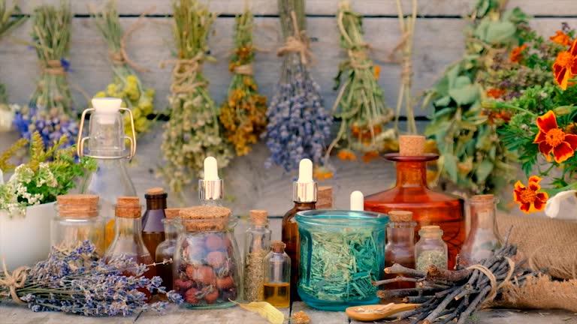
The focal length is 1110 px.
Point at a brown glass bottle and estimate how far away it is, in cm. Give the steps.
Pixel: (421, 196)
Endpoints: (390, 154), (459, 250)
Size in the image = sqrt((459 - 390)^2 + (250 - 154)^2) = 118 px
Real size ≈ 11.9 cm
Distance = focal length * real size / size in the image = 1110 * 11.9 / 118 = 111.9 cm
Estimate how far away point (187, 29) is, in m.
1.264
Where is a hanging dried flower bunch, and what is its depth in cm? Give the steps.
Pixel: (243, 91)
Endpoints: (243, 154), (246, 9)
Size in the image = sqrt((246 - 243)^2 + (154 - 9)^2) = 145 px
Real size ≈ 16.9 cm
Distance = focal length * real size / size in the image = 1110 * 16.9 / 145 = 129.4 cm
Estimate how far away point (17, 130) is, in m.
1.344
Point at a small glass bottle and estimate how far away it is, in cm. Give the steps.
Pixel: (107, 156)
Endpoints: (105, 97), (108, 246)
Size in the image = sqrt((108 - 105)^2 + (246 - 97)^2) = 149 px
Real size ≈ 15.2 cm
Distance = focal length * real size / size in the image = 1110 * 15.2 / 149 = 113.2 cm
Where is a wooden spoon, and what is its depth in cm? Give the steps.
Pixel: (378, 311)
Endpoints: (346, 314), (420, 304)
Size in the image = sqrt((420 - 346)^2 + (314 - 304)^2) = 75 px
Real size ≈ 6.6 cm
Distance = focal length * real size / size in the image = 1110 * 6.6 / 75 = 97.7 cm
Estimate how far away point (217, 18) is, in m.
1.334
